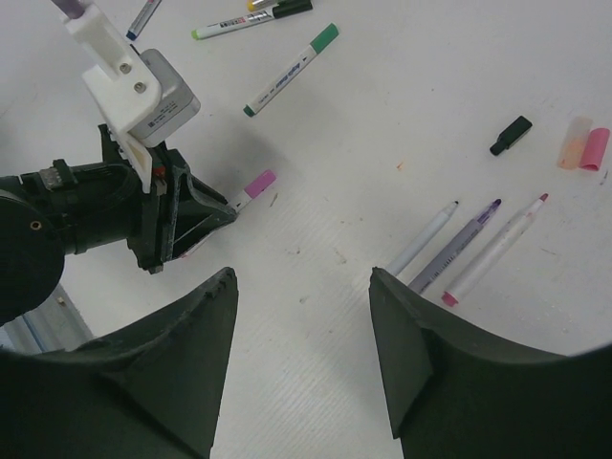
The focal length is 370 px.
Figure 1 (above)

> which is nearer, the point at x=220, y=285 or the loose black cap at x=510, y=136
point at x=220, y=285
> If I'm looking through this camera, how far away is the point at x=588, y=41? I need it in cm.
29.8
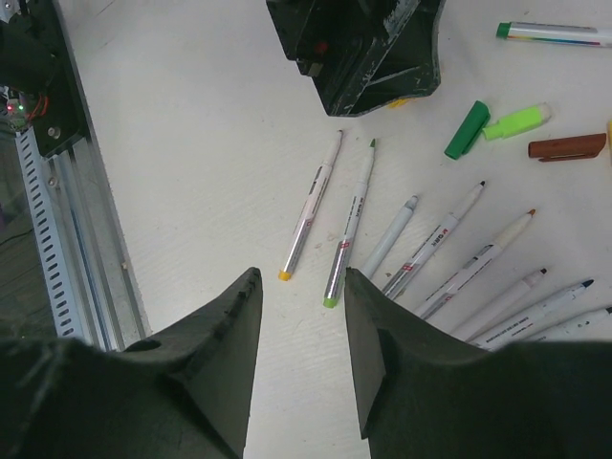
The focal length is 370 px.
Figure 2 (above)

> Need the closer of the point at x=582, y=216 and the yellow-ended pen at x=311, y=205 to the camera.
point at x=582, y=216
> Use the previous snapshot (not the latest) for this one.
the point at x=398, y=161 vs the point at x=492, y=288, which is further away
point at x=398, y=161
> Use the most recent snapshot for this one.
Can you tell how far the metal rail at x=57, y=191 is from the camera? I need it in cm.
42.0
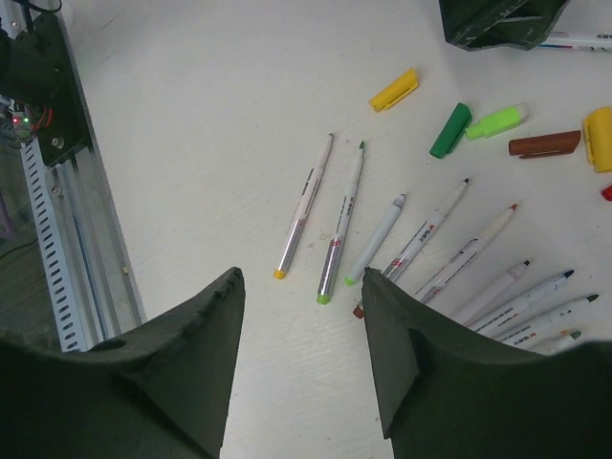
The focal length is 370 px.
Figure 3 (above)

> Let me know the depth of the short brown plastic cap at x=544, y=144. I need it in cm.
25.1
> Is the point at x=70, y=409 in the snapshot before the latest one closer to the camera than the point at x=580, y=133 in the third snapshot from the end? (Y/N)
Y.
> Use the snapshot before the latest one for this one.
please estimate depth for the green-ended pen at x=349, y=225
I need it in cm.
29.0
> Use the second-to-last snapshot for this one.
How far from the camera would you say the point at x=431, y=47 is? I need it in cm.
19.1
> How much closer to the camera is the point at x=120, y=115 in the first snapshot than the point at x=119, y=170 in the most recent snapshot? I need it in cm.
20.7
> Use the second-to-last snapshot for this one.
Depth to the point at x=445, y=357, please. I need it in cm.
6.3
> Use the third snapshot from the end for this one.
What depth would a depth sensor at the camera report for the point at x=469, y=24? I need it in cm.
33.1
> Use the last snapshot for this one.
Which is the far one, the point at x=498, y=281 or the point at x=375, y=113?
point at x=375, y=113
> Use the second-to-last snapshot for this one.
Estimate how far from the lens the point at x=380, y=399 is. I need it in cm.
7.9
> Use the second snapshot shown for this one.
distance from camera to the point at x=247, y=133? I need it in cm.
33.5
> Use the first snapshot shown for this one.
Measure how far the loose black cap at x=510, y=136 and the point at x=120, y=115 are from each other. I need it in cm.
27.6
